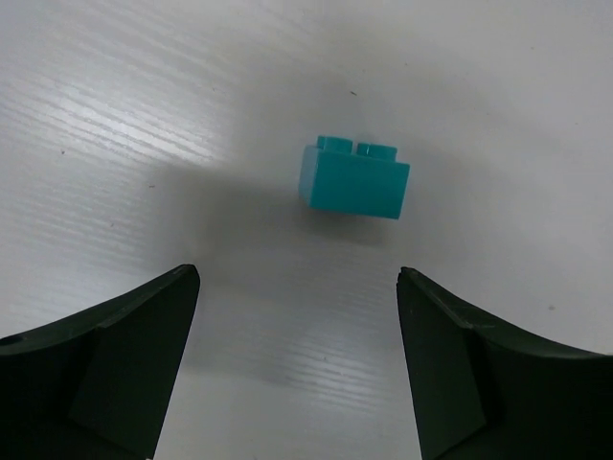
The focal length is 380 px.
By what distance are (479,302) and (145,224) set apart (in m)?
0.15

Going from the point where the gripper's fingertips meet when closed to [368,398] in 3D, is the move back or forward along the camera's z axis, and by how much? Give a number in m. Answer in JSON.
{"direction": "forward", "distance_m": 0.033}

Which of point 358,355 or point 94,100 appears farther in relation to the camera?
point 358,355

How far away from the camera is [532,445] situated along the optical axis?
6.0 cm

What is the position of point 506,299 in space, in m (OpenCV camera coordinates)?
(0.095, 0.031, 0.177)

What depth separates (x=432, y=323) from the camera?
102 mm

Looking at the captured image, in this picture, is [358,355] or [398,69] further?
[358,355]

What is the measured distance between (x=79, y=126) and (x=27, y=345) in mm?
91

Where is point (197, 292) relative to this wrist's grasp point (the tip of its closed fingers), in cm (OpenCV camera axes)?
(-3.8, 0.7, 0.3)

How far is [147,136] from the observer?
13.7cm

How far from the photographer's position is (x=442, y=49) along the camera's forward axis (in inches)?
5.61

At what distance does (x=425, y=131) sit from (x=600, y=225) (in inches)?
3.88

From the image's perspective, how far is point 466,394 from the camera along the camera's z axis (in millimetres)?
79

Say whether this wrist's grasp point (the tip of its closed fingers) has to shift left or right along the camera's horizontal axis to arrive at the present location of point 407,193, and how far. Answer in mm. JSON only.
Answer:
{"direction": "right", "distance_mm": 48}

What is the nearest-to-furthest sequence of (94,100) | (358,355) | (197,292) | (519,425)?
(519,425)
(94,100)
(197,292)
(358,355)

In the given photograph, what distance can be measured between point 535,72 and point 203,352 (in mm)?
180

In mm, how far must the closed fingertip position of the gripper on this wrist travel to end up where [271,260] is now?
12

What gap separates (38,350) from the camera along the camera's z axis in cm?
6.7

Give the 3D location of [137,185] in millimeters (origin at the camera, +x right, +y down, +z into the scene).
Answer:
(-64, -18, 141)

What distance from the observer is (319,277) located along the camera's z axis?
0.16 meters

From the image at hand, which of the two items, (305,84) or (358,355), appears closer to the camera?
(305,84)

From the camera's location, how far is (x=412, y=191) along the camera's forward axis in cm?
15.6

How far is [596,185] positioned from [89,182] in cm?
21.3

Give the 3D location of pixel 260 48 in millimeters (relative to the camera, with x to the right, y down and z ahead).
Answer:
(-17, -66, 134)

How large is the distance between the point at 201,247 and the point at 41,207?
6.0 centimetres

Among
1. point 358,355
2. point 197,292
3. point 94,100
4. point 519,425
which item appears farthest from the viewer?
point 358,355

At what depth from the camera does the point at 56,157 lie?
135mm
